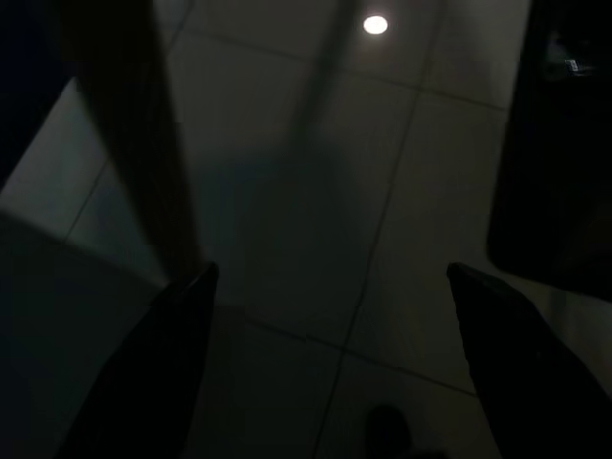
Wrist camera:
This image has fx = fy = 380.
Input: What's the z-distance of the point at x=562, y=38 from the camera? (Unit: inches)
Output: 31.1 in
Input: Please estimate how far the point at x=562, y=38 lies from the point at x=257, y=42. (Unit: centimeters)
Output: 65.6 cm
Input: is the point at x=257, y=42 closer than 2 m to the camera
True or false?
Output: true
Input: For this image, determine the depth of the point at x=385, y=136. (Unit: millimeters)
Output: 813 mm
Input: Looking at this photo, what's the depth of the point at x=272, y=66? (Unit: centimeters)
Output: 86.0 cm
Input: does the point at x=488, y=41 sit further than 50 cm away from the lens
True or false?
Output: true
